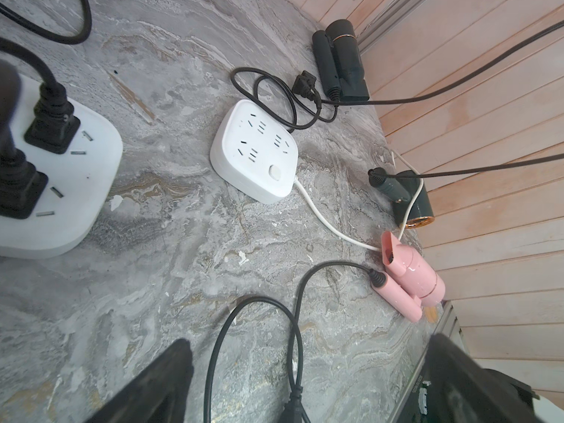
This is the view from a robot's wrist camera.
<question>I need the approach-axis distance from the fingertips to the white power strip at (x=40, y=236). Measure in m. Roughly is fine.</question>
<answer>0.05 m</answer>
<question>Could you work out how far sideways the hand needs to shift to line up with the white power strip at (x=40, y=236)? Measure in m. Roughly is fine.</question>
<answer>0.15 m left</answer>
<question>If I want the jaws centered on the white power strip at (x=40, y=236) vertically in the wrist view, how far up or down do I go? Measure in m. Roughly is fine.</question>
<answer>0.01 m up</answer>
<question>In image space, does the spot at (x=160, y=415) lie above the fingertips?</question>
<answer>no</answer>
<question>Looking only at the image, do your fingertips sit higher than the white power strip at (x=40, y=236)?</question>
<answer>no</answer>
